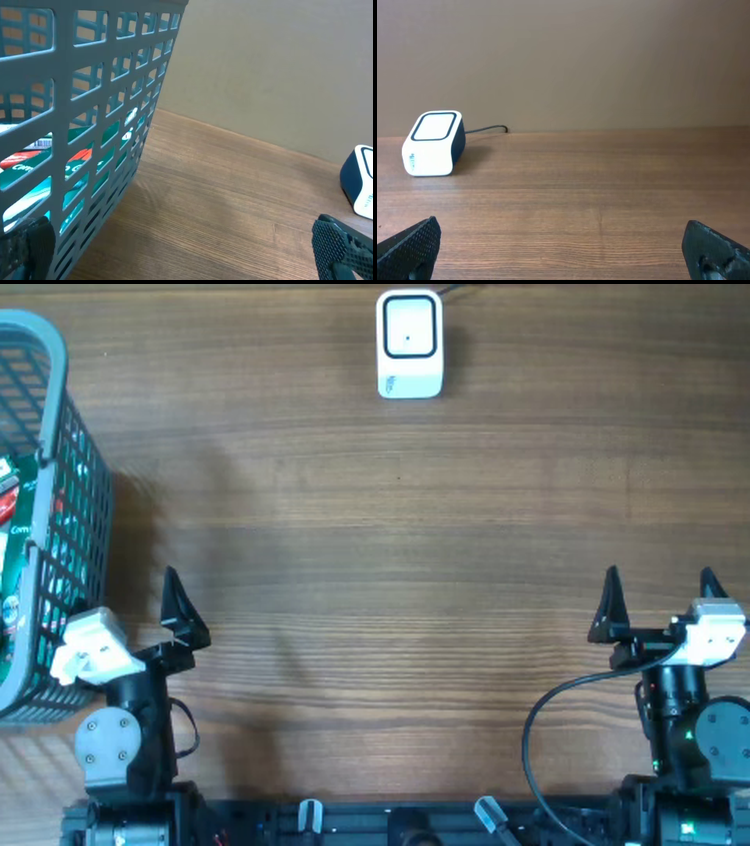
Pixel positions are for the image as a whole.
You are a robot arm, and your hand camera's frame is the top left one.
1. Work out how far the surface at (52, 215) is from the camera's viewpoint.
approx. 13.5 cm
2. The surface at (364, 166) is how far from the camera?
approx. 45.7 cm
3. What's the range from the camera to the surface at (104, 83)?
approx. 13.8 cm
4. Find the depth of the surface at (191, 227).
approx. 33.6 cm
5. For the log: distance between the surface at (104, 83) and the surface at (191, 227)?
approx. 25.2 cm
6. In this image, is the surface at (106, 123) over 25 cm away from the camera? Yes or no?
no
